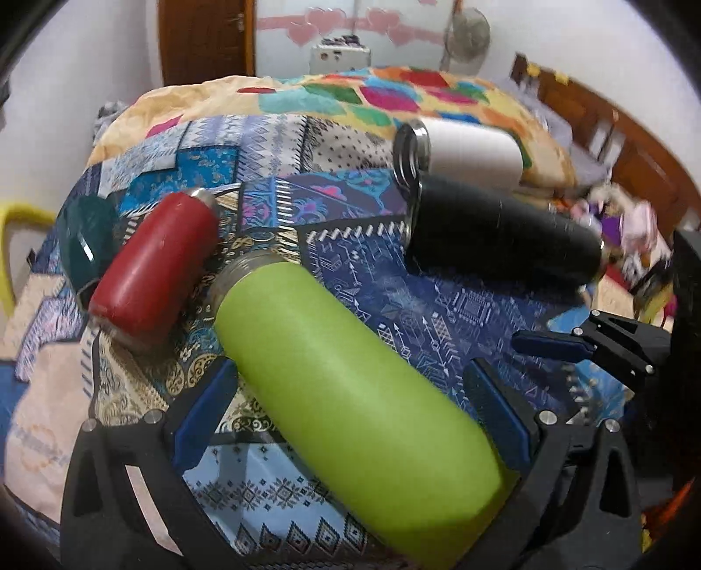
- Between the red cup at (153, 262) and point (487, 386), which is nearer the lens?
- point (487, 386)
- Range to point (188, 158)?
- 14.4 inches
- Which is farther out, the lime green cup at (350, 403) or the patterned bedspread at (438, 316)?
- the patterned bedspread
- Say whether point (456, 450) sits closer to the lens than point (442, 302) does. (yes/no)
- yes
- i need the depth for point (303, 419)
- 3.4 inches
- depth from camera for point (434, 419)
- 3.1 inches
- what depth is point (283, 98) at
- 17.8 inches
